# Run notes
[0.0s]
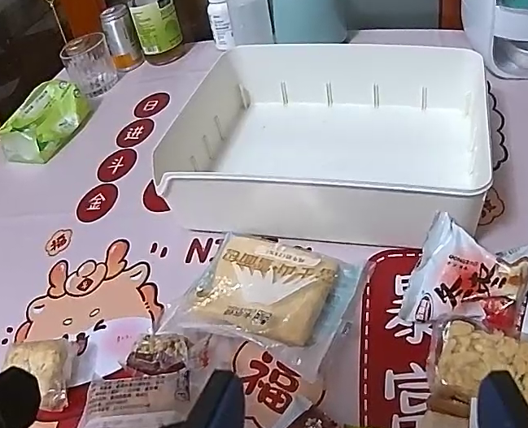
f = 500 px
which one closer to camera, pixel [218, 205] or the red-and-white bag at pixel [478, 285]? the red-and-white bag at pixel [478, 285]
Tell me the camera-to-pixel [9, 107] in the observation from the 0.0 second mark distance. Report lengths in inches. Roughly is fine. 45 inches
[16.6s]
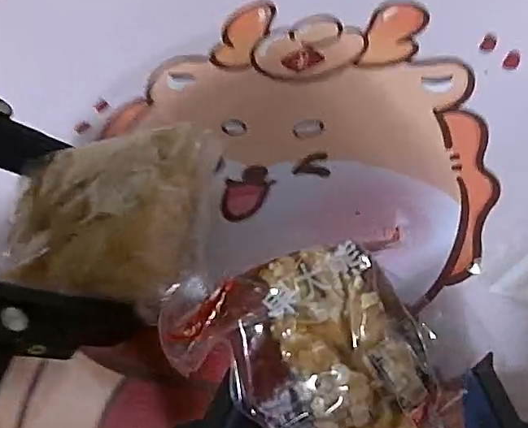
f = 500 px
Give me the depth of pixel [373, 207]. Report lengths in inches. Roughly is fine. 7 inches
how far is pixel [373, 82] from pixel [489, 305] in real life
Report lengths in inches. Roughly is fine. 4 inches
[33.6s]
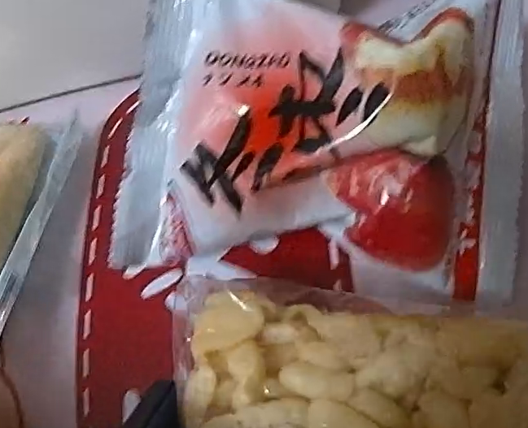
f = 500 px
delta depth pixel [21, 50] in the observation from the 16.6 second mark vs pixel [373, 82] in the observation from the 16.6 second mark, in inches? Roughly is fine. 4 inches
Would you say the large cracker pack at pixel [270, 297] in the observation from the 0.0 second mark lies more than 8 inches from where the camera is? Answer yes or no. yes
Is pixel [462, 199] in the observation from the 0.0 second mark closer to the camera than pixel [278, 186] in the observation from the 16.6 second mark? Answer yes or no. no
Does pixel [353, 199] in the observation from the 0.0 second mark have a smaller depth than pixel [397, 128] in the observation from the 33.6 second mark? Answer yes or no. no
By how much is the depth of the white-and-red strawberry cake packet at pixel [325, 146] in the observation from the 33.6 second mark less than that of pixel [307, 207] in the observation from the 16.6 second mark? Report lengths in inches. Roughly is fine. 3 inches
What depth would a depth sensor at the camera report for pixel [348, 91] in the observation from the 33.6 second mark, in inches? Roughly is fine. 4 inches
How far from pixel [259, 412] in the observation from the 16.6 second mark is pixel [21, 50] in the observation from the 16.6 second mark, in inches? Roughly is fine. 12 inches
